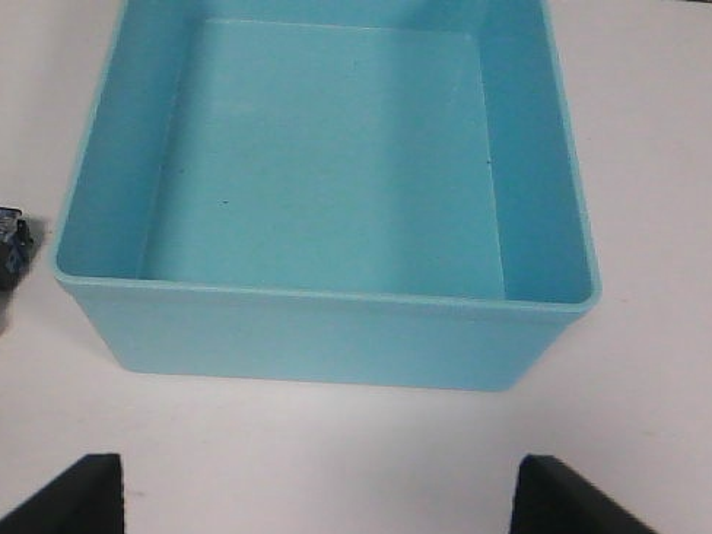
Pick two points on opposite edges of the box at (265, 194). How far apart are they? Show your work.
Real size ≈ 23.9 cm
Endpoints: (70, 194), (579, 194)
Size in pixels = 579 - 70 = 509 px
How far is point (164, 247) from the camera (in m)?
0.439
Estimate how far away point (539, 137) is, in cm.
40.2
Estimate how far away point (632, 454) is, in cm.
39.1
